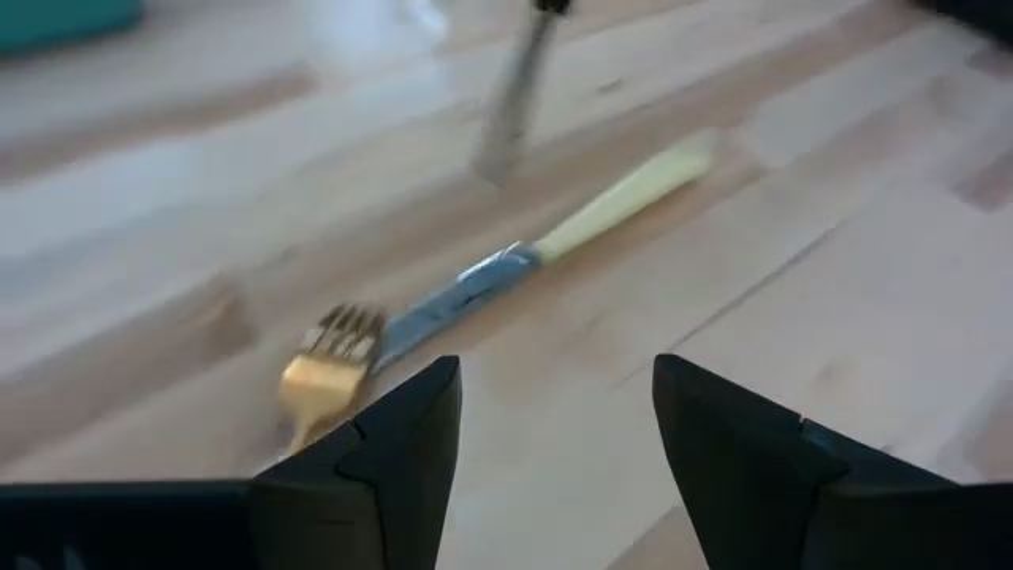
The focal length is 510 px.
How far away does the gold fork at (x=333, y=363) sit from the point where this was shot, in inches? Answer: roughly 7.1 in
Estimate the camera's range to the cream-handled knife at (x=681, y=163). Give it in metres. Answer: roughly 0.274 m
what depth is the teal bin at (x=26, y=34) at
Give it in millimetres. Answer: roughly 269 mm
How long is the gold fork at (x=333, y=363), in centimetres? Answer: roughly 5.1 cm
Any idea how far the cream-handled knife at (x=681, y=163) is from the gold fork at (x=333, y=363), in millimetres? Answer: roughly 203 mm
